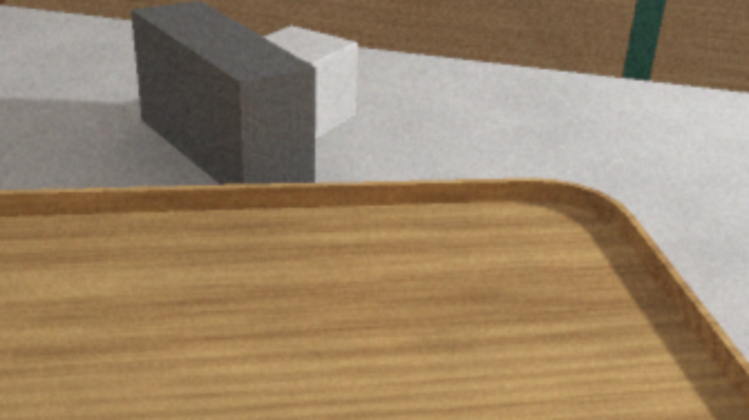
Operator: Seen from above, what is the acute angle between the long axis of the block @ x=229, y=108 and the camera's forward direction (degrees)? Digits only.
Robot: 37
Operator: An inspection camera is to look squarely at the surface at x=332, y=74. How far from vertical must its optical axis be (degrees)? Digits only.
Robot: 90
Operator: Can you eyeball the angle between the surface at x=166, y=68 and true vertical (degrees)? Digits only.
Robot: 0
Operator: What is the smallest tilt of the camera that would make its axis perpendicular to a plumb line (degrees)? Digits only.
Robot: 28
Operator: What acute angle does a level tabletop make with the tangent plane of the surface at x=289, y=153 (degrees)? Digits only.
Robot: 90
